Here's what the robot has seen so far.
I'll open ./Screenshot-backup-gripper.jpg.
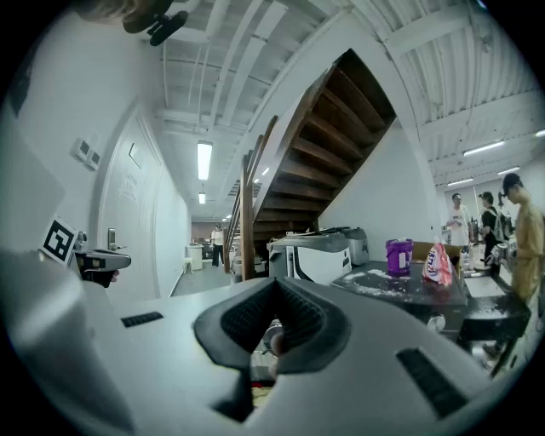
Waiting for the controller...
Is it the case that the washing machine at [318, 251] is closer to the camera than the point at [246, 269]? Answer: Yes
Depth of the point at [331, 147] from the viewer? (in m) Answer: 1.36
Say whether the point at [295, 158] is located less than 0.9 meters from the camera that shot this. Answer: No
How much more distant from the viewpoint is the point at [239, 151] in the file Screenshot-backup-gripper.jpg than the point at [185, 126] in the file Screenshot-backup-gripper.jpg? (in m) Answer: 0.63
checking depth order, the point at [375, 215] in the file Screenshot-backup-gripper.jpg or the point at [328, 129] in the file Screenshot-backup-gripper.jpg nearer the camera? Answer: point at [328, 129] in the file Screenshot-backup-gripper.jpg
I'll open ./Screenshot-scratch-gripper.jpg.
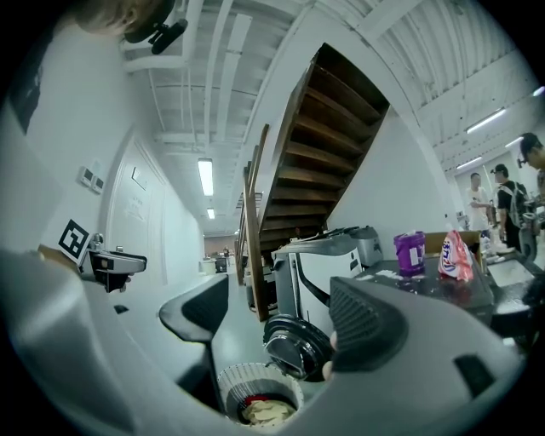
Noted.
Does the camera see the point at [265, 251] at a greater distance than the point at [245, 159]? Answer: Yes
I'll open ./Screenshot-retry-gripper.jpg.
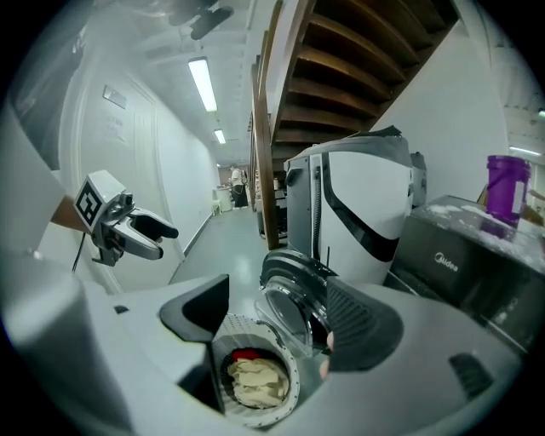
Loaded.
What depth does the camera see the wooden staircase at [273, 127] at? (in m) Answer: 1.11
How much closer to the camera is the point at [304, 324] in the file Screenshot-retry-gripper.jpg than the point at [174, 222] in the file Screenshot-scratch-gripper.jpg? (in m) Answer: 1.74
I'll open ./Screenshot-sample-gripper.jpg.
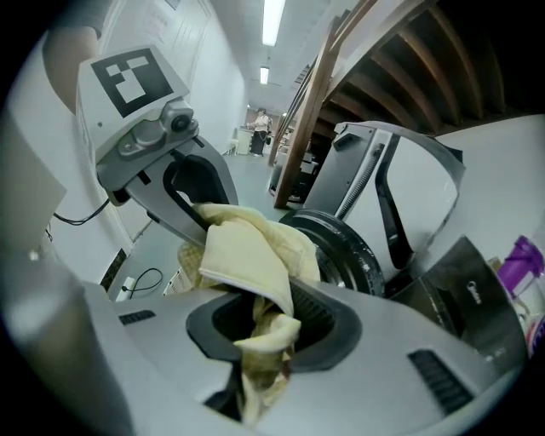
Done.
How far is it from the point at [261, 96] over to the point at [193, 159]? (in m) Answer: 5.12
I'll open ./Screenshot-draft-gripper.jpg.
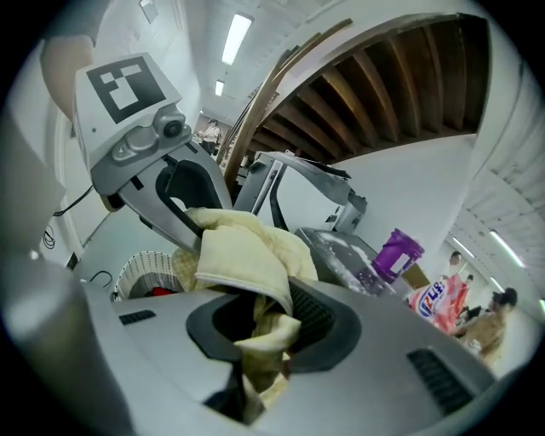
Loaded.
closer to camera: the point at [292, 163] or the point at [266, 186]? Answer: point at [292, 163]
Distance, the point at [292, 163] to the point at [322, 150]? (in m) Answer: 1.41
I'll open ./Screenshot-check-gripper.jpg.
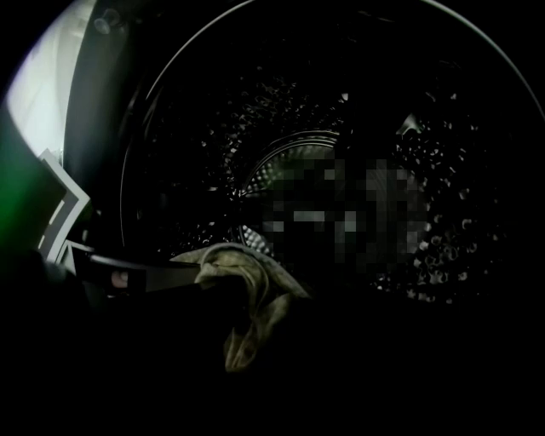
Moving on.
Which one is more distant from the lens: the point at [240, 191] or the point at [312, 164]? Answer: point at [240, 191]
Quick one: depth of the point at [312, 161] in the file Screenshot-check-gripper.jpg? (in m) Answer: 0.37
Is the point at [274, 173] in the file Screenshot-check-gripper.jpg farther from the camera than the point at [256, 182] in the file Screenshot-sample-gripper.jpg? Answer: No
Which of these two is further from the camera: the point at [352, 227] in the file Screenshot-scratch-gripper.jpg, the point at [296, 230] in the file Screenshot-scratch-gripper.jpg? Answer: point at [296, 230] in the file Screenshot-scratch-gripper.jpg
